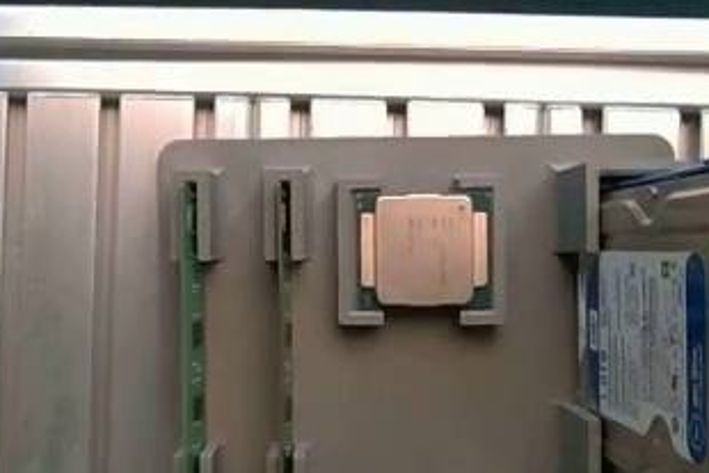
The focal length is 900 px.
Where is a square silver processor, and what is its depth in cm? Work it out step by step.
Position in the image: (419, 247)
Edges: (364, 250), (486, 250)
Size in pixels = 486 - 364 = 122 px
Actual size ≈ 4.7 cm
Distance from the camera = focal length · actual size / size in pixels = 900 · 4.7 / 122 = 34.7 cm
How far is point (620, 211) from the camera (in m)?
0.307
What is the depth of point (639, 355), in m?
0.291
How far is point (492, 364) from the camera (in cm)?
36.3
